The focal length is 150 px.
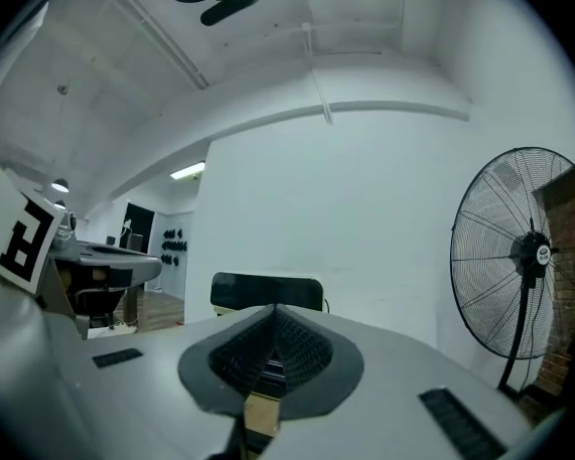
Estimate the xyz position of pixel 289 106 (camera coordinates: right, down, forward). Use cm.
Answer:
(2.7, -92.6, 95.9)

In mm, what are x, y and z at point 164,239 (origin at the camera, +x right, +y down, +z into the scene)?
(-3419, 247, 3503)

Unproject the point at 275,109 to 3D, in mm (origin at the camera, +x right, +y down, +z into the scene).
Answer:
(-80, -925, 986)

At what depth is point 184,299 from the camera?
0.87 m

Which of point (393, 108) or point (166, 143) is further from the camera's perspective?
point (166, 143)

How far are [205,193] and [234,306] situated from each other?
0.98 meters

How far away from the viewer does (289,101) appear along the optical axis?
3.202ft

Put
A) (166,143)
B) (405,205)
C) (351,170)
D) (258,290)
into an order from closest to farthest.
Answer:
(258,290), (405,205), (351,170), (166,143)

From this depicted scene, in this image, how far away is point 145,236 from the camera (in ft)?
10.22

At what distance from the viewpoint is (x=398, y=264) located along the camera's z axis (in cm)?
62.7

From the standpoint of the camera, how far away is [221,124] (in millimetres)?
1118

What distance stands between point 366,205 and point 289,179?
0.44 meters

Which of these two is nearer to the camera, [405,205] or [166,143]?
[405,205]

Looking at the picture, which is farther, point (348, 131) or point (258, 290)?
point (348, 131)

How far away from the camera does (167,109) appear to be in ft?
5.64

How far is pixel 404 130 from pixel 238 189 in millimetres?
1162

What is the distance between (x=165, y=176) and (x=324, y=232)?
15.478 ft

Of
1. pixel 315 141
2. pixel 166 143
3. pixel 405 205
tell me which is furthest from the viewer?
pixel 166 143

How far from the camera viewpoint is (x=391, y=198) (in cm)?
70.0

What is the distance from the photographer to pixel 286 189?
0.85 meters

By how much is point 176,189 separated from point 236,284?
4.74 meters

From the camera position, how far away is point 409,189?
0.68 m

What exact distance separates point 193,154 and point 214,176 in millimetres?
628
